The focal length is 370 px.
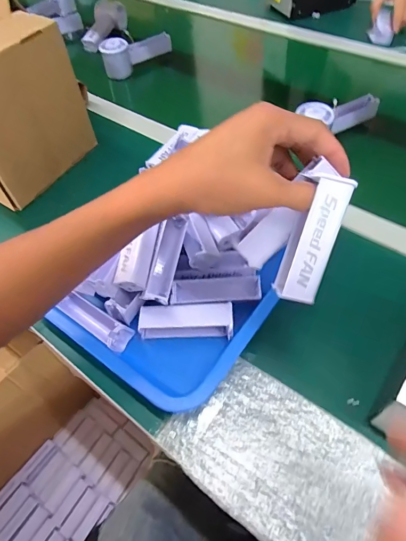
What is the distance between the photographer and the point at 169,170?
25.9 centimetres

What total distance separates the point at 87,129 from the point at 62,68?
105 millimetres

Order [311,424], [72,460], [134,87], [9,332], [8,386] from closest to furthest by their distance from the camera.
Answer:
1. [9,332]
2. [311,424]
3. [8,386]
4. [134,87]
5. [72,460]

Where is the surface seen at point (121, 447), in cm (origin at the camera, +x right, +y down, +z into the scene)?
(-21.1, 45.9, 97.0)

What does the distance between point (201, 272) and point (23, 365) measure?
0.539 metres

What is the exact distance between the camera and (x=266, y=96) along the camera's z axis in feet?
3.604

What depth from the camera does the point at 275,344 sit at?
1.401ft

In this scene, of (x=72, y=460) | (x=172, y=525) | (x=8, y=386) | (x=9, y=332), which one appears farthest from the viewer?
(x=72, y=460)

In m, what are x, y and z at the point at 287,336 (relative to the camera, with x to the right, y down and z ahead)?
(0.097, 0.076, 0.429)

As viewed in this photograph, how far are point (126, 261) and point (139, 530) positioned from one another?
35.1cm

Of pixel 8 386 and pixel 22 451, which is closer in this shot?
pixel 8 386

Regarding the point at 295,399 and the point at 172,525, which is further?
the point at 172,525

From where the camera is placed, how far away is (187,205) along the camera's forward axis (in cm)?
26.2

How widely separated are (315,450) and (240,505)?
0.083 metres

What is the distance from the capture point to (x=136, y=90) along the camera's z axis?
0.858 m

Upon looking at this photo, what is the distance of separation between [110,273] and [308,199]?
0.730ft

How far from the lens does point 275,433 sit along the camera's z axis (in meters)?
0.352

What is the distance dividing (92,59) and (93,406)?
95.5 centimetres

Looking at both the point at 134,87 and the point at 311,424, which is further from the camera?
the point at 134,87

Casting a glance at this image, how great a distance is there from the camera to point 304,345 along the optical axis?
1.391ft

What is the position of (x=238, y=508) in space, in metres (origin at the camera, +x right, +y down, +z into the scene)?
(0.030, 0.202, 0.317)

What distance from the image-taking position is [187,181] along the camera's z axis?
0.255 m

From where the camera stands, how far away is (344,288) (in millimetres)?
423
